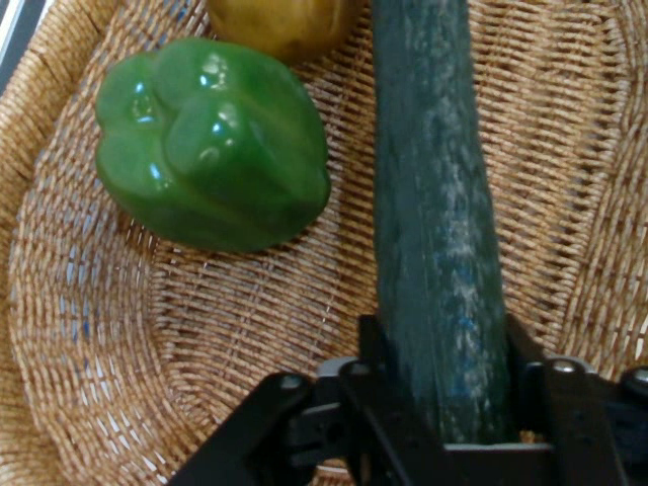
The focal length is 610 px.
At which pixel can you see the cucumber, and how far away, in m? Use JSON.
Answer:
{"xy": [437, 222], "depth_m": 0.155}

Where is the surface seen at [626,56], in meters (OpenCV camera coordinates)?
(0.132, -0.081, 0.270)

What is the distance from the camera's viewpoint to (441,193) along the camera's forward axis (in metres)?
0.157

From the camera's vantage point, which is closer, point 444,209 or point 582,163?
point 444,209

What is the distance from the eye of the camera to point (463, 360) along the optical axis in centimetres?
14.5

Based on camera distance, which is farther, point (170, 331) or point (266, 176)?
point (170, 331)

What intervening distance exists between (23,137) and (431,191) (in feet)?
0.517

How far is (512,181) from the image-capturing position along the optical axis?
26.1cm

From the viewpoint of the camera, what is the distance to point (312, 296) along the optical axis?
0.851ft

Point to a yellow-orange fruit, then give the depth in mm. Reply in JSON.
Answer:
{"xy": [276, 22], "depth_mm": 249}

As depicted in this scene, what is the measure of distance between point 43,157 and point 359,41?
14.5cm

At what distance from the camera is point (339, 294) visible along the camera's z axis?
258 millimetres

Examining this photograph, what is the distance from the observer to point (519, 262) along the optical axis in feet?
0.831

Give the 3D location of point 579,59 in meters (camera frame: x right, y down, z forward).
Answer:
(0.112, -0.081, 0.272)

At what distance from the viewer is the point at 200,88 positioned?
0.648 ft

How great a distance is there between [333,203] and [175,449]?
12.1 cm

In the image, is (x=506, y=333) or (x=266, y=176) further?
(x=266, y=176)

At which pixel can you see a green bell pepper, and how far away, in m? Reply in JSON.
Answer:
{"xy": [214, 147], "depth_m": 0.194}

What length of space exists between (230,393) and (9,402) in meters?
0.083

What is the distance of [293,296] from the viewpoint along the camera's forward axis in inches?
10.32
